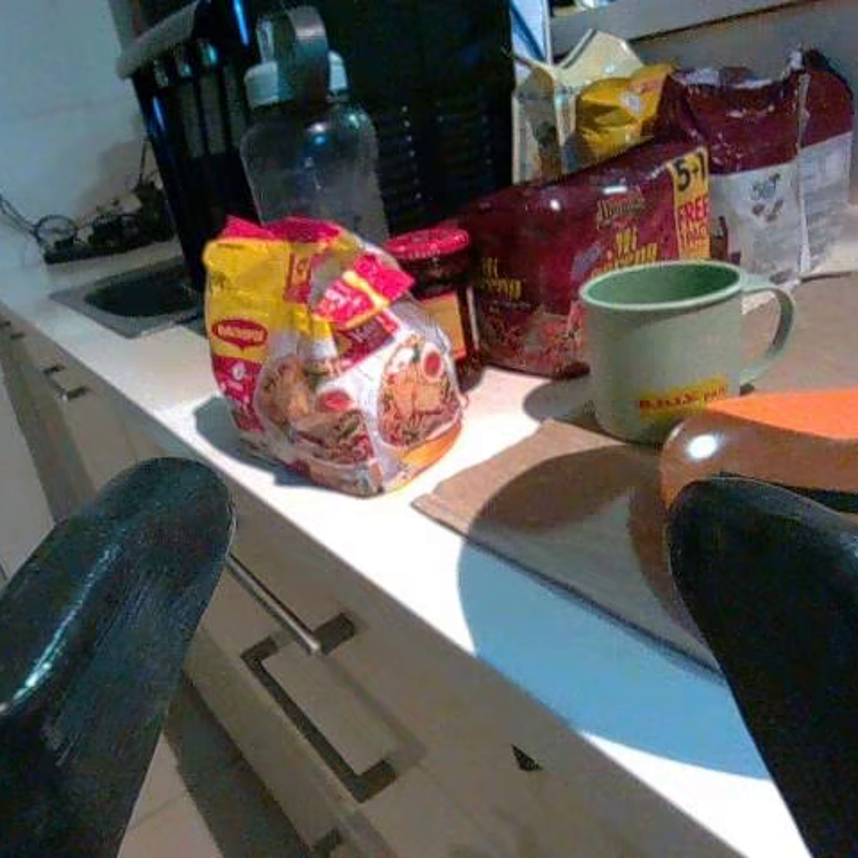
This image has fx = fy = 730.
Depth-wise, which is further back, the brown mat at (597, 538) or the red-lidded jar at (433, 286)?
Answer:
The red-lidded jar
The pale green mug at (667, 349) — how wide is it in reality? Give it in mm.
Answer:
~113 mm
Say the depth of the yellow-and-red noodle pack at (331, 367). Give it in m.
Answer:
~0.364 m
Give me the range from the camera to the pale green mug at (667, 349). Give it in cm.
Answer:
~35.9 cm
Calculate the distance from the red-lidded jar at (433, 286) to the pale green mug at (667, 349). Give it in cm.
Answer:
~16.5 cm
